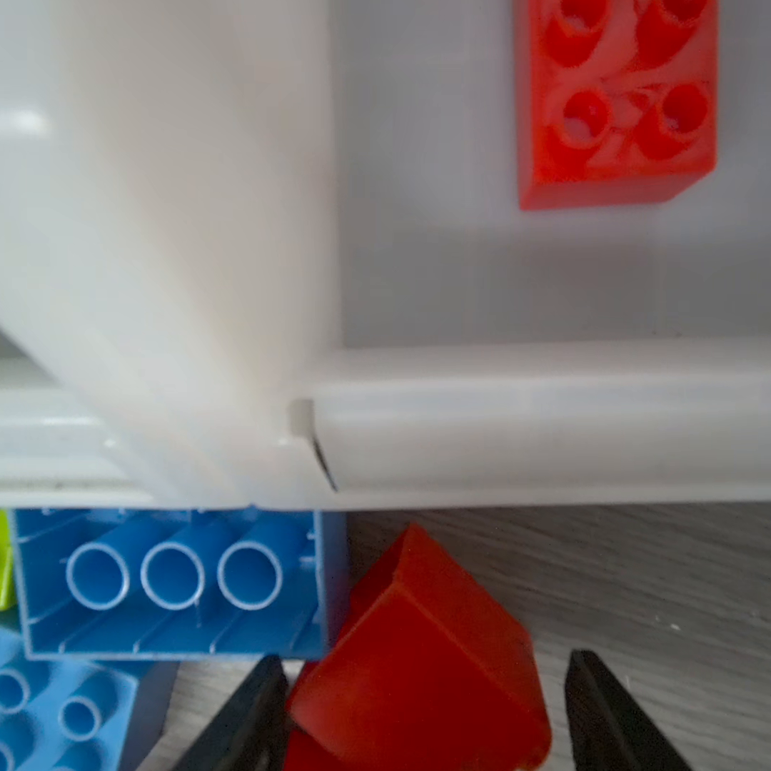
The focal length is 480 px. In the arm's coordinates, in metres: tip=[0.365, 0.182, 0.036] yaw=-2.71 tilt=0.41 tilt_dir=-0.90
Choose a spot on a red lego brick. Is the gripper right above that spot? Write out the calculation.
Red lego brick: pixel (420, 702)
Spot straight below the gripper: (427, 674)
Gap right in the image ≈ 0.000 m
Gap up in the image ≈ 0.000 m
Image right, in the arm's axes = (cos(yaw), sin(yaw)) = (cos(-2.71), sin(-2.71)) = (-0.908, -0.418)
Image up, in the arm's axes = (-sin(yaw), cos(yaw)) = (0.418, -0.908)
Move = gap right × image right + gap up × image up = 0.000 × (-0.908, -0.418) + 0.000 × (0.418, -0.908) = (0.000, 0.000) m
New position = tip + move = (0.365, 0.182) + (0.000, 0.000) = (0.365, 0.182) m
Length of the move = √(0.000² + 0.000²) = 0.000 m
Lined up (within 0.02 m)? 0.000 < 0.02, so yes
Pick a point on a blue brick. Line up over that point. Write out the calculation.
Blue brick: pixel (135, 583)
Spot straight below the gripper: (427, 674)
Gap right in the image ≈ -0.060 m
Gap up in the image ≈ 0.015 m
Image right, in the arm's axes = (cos(yaw), sin(yaw)) = (cos(-2.71), sin(-2.71)) = (-0.908, -0.418)
Image up, in the arm's axes = (-sin(yaw), cos(yaw)) = (0.418, -0.908)
Move = gap right × image right + gap up × image up = -0.060 × (-0.908, -0.418) + 0.015 × (0.418, -0.908) = (0.061, 0.011) m
New position = tip + move = (0.365, 0.182) + (0.061, 0.011) = (0.426, 0.193) m
Length of the move = √(0.061² + 0.011²) = 0.062 m
Lined up before the move (within 0.02 m)? 0.062 ≥ 0.02, so no
